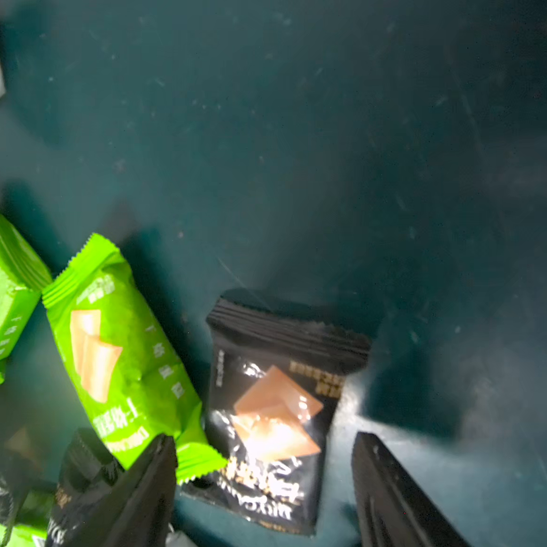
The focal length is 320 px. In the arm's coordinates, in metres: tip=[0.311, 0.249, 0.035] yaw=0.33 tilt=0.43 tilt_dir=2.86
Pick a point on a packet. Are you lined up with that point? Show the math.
Packet: at (139, 397)
Spot straight below the gripper: (266, 438)
Gap right in the image ≈ -0.039 m
Gap up in the image ≈ 0.011 m
Image right, in the arm's axes = (cos(yaw), sin(yaw)) = (cos(0.33), sin(0.33)) = (0.946, 0.324)
Image up, in the arm's axes = (-sin(yaw), cos(yaw)) = (-0.324, 0.946)
Move = gap right · image right + gap up · image up = -0.039 · (0.946, 0.324) + 0.011 · (-0.324, 0.946) = (-0.040, -0.002) m
Target = tip + move = (0.311, 0.249) + (-0.040, -0.002) = (0.271, 0.247) m
Distance to move = √((-0.040)² + (-0.002)²) = 0.040 m
Lined up (within 0.02 m)? 0.040 ≥ 0.02, so no
